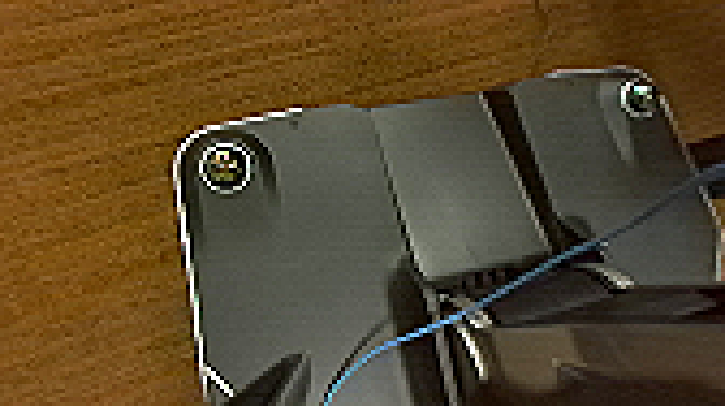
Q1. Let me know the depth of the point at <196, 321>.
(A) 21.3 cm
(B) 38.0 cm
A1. B

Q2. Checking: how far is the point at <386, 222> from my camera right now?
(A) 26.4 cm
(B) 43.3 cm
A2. B

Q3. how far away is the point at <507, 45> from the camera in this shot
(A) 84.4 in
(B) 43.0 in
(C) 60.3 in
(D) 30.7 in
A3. D

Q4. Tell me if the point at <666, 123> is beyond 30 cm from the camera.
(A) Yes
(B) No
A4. A

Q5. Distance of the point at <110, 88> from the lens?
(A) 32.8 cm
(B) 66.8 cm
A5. B

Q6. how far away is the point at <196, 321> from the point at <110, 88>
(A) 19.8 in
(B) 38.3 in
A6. A

